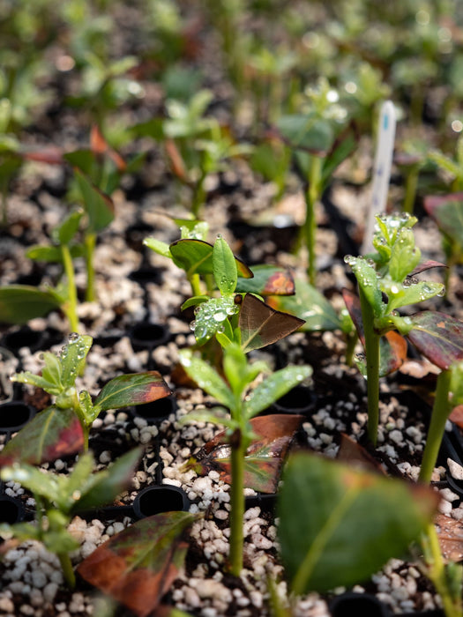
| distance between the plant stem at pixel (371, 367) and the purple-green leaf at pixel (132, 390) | 91 mm |
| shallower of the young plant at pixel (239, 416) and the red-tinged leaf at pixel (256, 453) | The young plant |
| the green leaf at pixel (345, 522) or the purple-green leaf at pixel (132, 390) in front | The green leaf |
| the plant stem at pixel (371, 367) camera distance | 351 mm |
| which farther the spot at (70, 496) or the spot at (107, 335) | The spot at (107, 335) |
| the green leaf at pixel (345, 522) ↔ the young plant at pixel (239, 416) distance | 51 mm |
